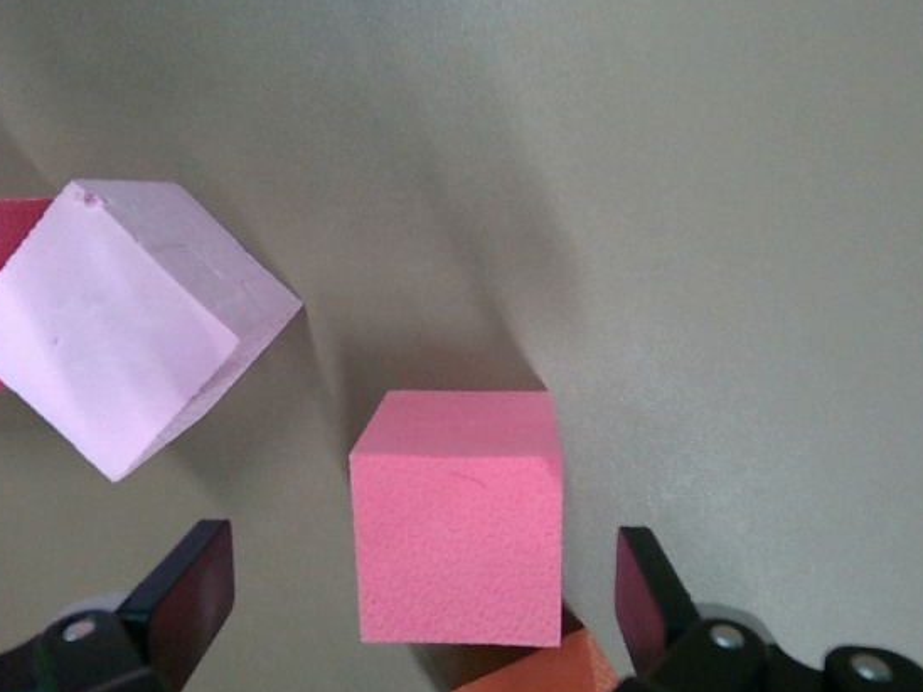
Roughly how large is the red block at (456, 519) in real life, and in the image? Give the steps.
Physical span ~ 7.9 cm
Opposite edges: (456, 393), (456, 644)
Apparent span = 644 - 393 = 251 px
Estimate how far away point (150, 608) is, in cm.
11.5
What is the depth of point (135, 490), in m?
0.25
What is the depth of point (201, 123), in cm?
22.8
